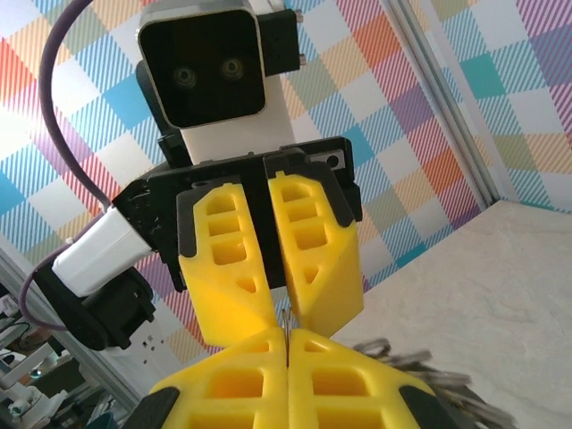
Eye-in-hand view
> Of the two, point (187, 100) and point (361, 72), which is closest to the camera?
Point (187, 100).
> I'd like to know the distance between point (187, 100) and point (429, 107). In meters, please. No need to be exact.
About 0.83 m.
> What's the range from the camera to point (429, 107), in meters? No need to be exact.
About 0.83 m.
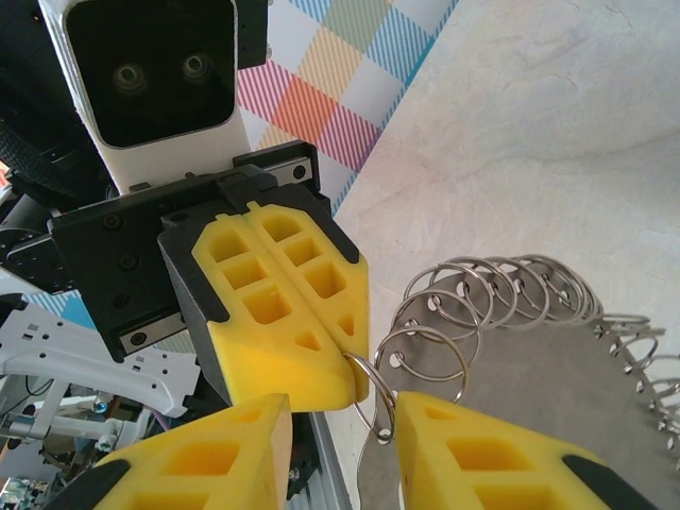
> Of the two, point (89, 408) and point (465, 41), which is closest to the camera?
Point (465, 41).
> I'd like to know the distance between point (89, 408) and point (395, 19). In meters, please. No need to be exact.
About 1.36 m.
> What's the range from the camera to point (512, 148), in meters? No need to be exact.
About 0.39 m.
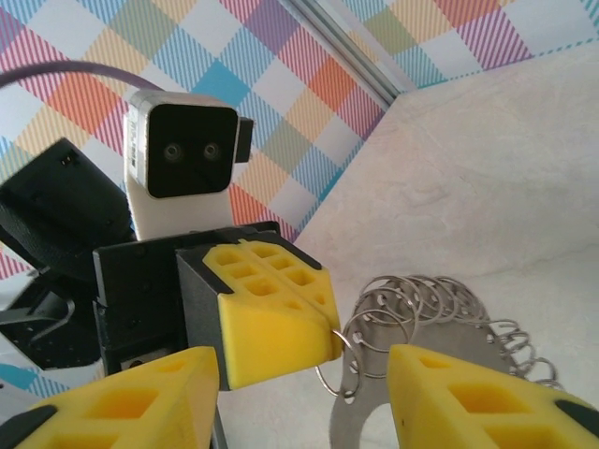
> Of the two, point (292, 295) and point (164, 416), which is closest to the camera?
Point (164, 416).
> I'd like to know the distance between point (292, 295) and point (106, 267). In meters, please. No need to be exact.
About 0.08 m.
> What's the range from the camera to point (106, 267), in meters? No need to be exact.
About 0.15 m.
